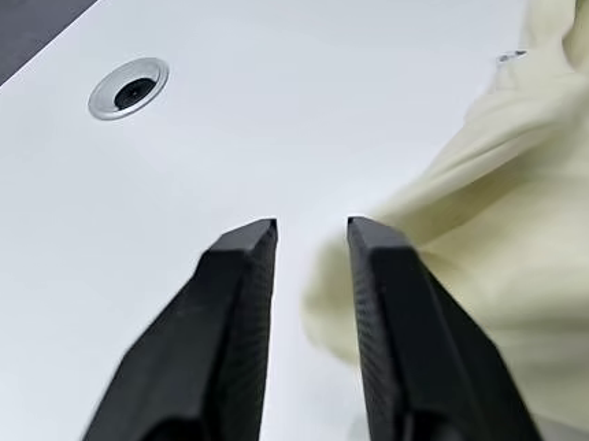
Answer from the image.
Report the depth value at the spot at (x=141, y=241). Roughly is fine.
Around 23 cm

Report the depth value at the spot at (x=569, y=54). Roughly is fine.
Around 18 cm

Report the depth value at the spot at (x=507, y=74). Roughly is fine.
Around 19 cm

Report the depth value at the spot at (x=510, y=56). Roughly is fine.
Around 20 cm

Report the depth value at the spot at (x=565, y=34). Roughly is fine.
Around 18 cm

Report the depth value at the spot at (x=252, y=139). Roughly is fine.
Around 24 cm

